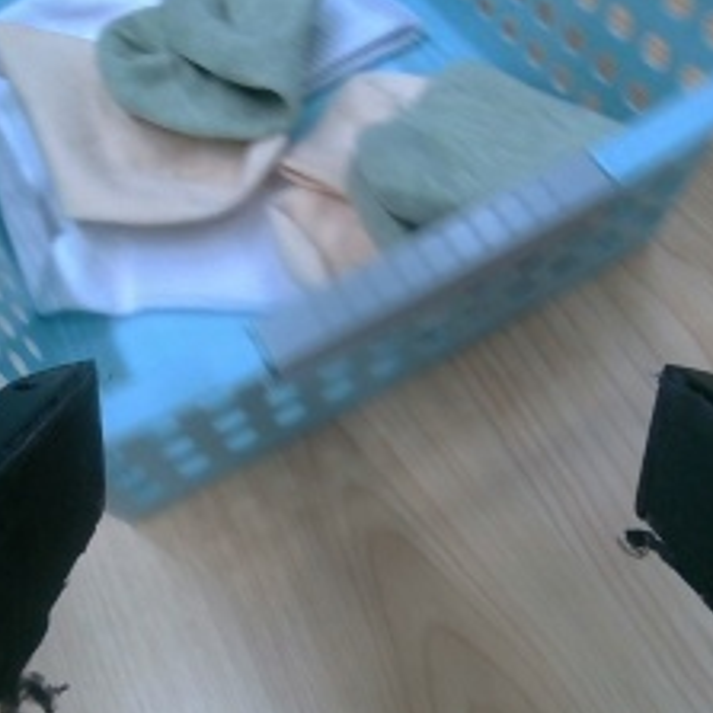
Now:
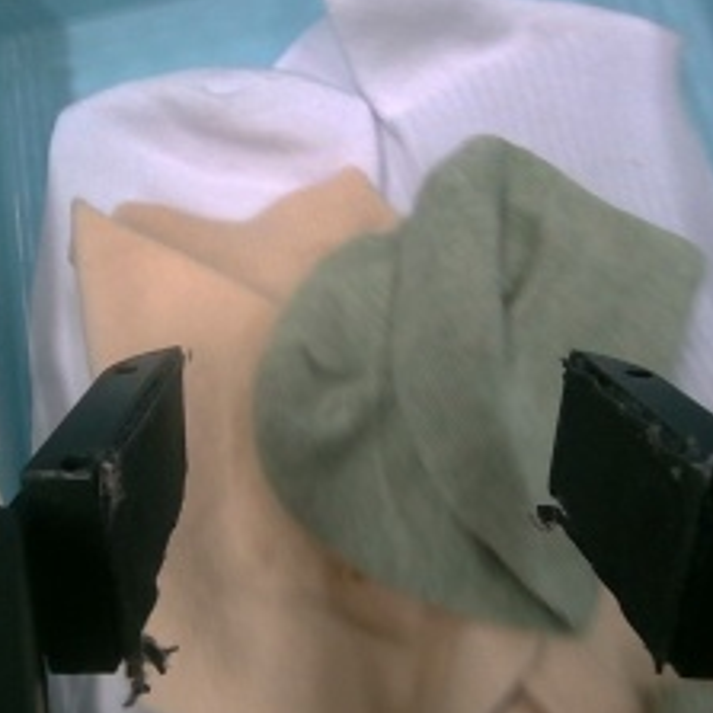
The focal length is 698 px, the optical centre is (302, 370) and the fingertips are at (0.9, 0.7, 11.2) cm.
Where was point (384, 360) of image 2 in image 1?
[167, 42]
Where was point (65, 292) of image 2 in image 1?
out of view
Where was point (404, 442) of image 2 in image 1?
[186, 68]
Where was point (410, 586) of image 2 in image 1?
[211, 134]
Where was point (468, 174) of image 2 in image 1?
out of view
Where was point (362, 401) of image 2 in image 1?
[160, 59]
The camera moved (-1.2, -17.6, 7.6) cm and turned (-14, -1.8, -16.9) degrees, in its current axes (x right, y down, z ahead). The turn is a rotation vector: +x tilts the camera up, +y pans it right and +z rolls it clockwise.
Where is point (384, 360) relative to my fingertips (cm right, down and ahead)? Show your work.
Match in image 1: (167, 42)
Lens distortion: small
Without the rotation = (167, 42) rotated by (14, 1.8, 16.9) degrees = (314, -223)
Shift in y = -223 - 360 = -583 px
Pixels from centre = -223 - 370 = -593 px
Depth = (focal length * move down - pixels from centre * move ahead) / shift = (698 * (-17.6) - (-593) * 7.6) / (-583) = (-12284.8 - (-4506.8)) / (-583) = -7778 / (-583) = 13.3 cm
Right of the camera = (x - centre x) * depth / focal length = (384 - 302) * 13.3 / 698 = 1.6 cm
Down from the camera = (y - centre y) * depth / focal length = (360 - 370) * 13.3 / 698 = -0.2 cm
From the fingertips = (right, down, depth) - fingertips = (1.6, -0.2, 13.3) - (0.9, 0.7, 11.2) = (0.7, -0.9, 2.1) cm
Would the fingertips close on that exact spot? no
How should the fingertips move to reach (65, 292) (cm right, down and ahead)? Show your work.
Match in image 1: out of view, so can't triangulate
Estimated depth ~ 15.7 cm
Right of the camera = (x - centre x) * depth / focal length = (65 - 302) * 15.7 / 698 = -5.3 cm
Down from the camera = (y - centre y) * depth / focal length = (292 - 370) * 15.7 / 698 = -1.8 cm
From the fingertips = (right, down, depth) - fingertips = (-5.3, -1.8, 15.7) - (0.9, 0.7, 11.2) = (-6.2, -2.5, 4.5) cm
Would the fingertips close on that exact spot? no
